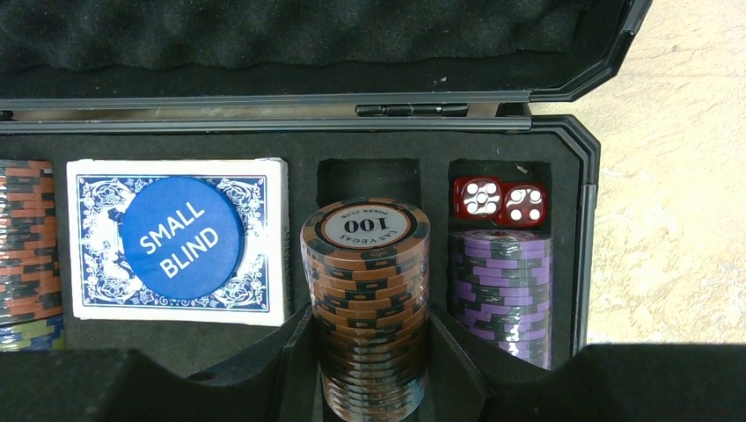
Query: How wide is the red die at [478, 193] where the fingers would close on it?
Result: 0.019 meters
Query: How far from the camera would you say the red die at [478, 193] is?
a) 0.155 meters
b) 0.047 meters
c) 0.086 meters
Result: a) 0.155 meters
